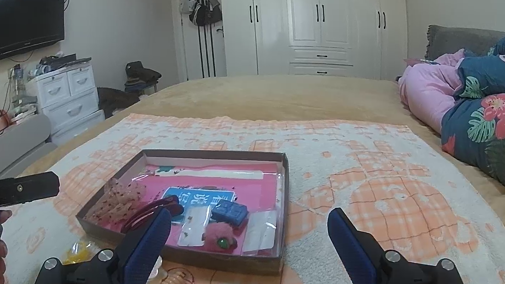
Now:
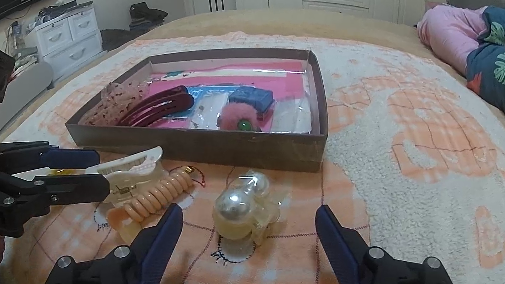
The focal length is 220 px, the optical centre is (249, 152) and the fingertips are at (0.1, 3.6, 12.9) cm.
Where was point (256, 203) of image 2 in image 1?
out of view
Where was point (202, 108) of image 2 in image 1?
[190, 219]
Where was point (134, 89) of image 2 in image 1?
[133, 191]
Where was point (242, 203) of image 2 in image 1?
out of view
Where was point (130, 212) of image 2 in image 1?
out of view
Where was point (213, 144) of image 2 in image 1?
[199, 258]
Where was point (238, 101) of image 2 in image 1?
[218, 218]
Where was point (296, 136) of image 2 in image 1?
[259, 257]
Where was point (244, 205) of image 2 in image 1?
out of view
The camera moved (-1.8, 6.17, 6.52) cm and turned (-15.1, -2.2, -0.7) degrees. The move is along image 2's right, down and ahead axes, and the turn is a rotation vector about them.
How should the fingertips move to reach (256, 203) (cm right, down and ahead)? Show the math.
Match in image 1: out of view, so can't triangulate
Depth ≈ 12.5 cm
Right of the camera = (x - centre x) * depth / focal length = (256 - 249) * 12.5 / 220 = 0.4 cm
Down from the camera = (y - centre y) * depth / focal length = (203 - 152) * 12.5 / 220 = 2.9 cm
Offset = (right, down, depth) - fingertips = (0.4, 2.9, 12.5) - (0.1, 3.6, 12.9) = (0.3, -0.7, -0.4) cm
Between the fingers? yes
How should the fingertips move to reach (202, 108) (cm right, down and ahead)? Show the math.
Match in image 1: (190, 219)
Lens distortion: too large to triangulate
Depth ≈ 23.8 cm
Right of the camera ≈ -5.2 cm
Down from the camera ≈ -4.9 cm
Offset = (right, down, depth) - fingertips = (-5.2, -4.9, 23.8) - (0.1, 3.6, 12.9) = (-5.3, -8.5, 10.9) cm
Between the fingers? no
